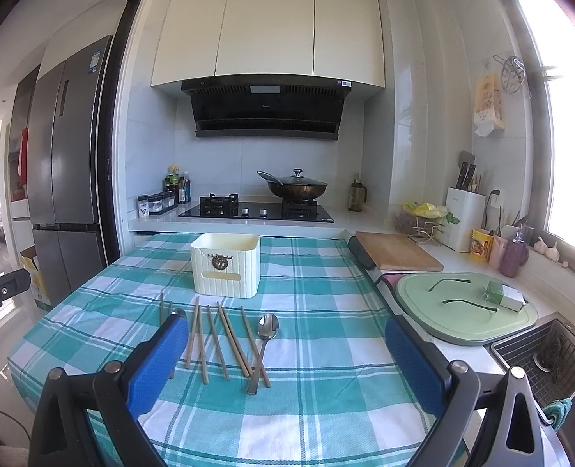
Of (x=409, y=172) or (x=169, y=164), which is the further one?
(x=169, y=164)

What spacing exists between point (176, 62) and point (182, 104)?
426 millimetres

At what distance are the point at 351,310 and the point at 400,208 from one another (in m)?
0.740

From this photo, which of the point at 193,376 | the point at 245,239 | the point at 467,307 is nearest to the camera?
the point at 193,376

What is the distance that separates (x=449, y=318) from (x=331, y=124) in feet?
4.096

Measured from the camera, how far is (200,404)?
0.846 feet

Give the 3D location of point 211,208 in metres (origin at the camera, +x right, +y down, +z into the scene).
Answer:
(-0.399, -0.133, 1.208)

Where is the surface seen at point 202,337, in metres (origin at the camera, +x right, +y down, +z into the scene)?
(-0.162, 0.196, 0.404)

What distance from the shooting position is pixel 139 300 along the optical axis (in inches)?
19.29

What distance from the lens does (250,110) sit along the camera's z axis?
1240 millimetres

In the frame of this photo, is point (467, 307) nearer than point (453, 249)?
Yes

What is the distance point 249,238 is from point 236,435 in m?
0.487

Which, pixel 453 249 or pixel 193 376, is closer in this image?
pixel 193 376

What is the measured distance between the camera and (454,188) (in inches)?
33.55

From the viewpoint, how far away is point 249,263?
53.4cm

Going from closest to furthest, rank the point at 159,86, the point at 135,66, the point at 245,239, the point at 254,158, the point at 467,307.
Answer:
the point at 467,307 < the point at 245,239 < the point at 135,66 < the point at 159,86 < the point at 254,158

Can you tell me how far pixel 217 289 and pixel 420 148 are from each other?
3.526 ft

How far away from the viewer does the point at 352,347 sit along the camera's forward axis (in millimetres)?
401

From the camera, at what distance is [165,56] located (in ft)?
3.043

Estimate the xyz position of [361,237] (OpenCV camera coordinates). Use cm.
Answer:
(26.2, 1.4, 82.2)

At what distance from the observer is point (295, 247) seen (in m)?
0.920

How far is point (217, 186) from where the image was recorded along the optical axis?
1521mm

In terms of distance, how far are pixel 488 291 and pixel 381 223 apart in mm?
746
